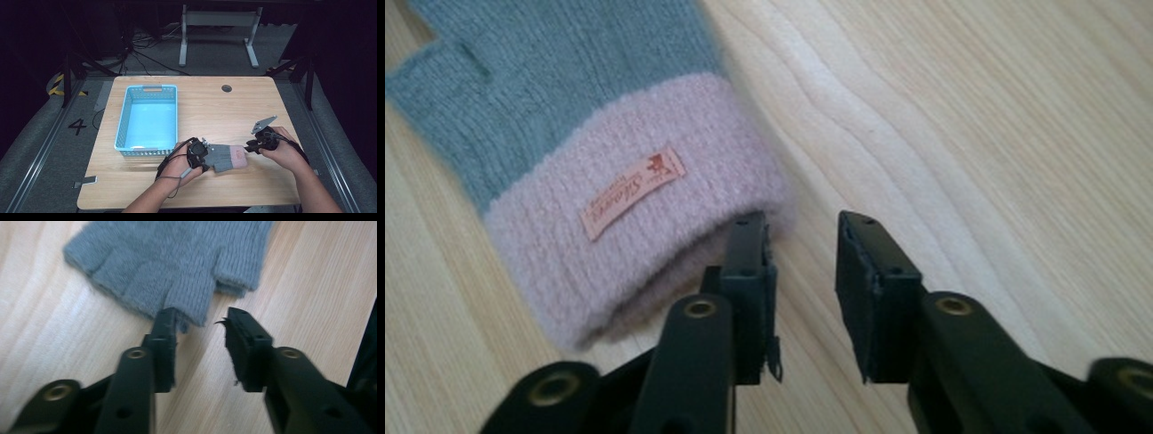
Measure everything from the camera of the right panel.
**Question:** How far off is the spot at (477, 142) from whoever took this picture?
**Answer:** about 5.4in

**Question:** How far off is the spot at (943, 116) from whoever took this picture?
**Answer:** about 5.9in

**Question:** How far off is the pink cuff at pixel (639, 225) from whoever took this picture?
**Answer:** about 4.0in

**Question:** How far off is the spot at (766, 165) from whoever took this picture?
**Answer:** about 4.3in

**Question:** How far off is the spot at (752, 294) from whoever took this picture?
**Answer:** about 2.8in

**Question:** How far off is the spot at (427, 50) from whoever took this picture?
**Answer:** about 5.7in

